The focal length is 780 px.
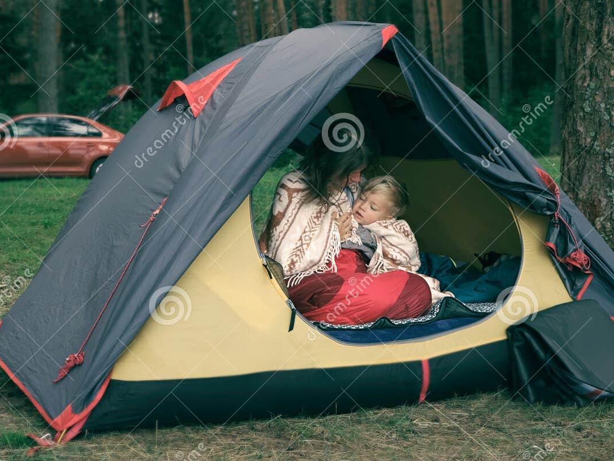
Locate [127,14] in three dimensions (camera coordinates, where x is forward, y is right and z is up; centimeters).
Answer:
(2544, -592, 713)

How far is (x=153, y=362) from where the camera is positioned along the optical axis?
310 cm

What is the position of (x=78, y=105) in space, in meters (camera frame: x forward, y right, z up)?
(22.73, -6.77, 3.69)

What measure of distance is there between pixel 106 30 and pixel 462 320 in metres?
22.4

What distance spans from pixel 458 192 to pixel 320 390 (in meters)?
2.19

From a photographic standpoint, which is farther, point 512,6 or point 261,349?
point 512,6

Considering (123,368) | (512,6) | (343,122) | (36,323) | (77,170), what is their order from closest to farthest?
(123,368)
(36,323)
(343,122)
(77,170)
(512,6)

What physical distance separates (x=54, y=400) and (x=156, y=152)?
1237mm

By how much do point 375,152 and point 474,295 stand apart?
105cm

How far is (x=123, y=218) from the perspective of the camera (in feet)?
11.7

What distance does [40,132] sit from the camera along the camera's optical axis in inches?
500

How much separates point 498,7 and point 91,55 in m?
12.3

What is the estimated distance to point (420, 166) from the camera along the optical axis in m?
5.32

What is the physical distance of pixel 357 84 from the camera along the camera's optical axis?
15.1 feet

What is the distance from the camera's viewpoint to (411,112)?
4.96 meters

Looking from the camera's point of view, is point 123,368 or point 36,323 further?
point 36,323

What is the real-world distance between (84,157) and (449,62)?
27.0 ft

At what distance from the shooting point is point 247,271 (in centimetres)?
329

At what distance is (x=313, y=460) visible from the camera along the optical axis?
9.76 ft

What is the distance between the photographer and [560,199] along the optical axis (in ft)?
12.7

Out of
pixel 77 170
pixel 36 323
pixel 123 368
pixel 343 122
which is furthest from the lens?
pixel 77 170

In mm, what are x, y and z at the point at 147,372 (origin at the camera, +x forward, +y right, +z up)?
(3091, -638, -567)

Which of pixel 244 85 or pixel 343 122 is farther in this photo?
pixel 343 122
